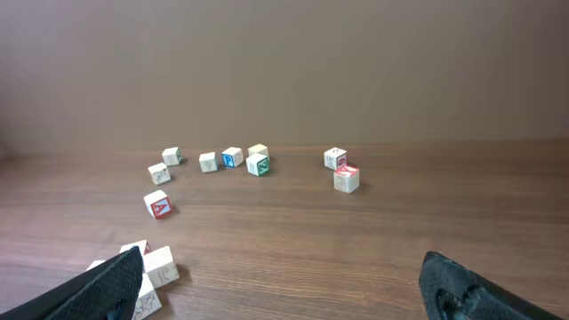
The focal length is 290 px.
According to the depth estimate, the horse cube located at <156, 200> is 449 millimeters from the camera.
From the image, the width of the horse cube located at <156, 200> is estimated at 34 millimeters.
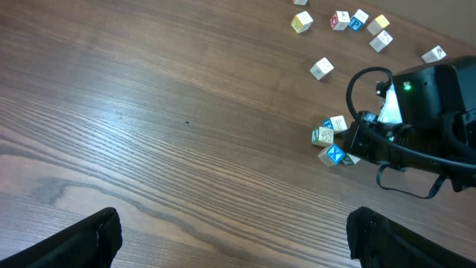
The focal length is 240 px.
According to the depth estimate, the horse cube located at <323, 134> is 455 millimeters from the camera.
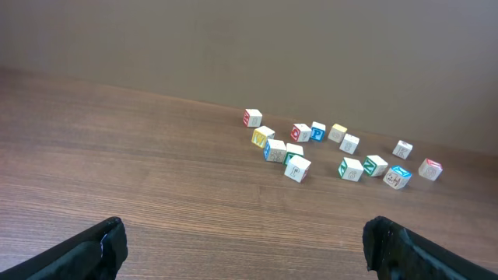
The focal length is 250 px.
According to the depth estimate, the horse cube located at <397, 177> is 457 millimeters from the camera.
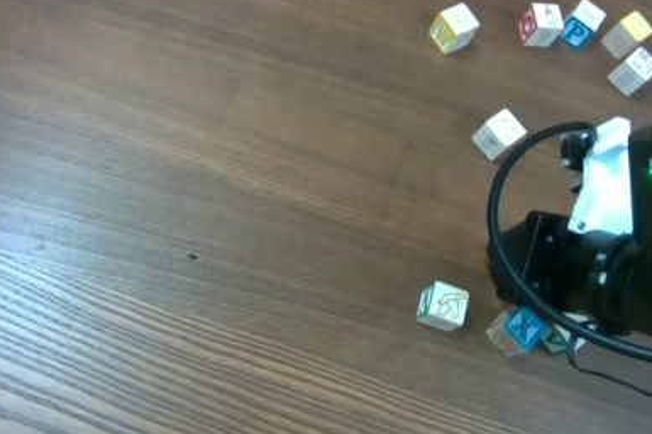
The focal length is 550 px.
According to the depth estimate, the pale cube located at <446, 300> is 441 millimeters from the camera.
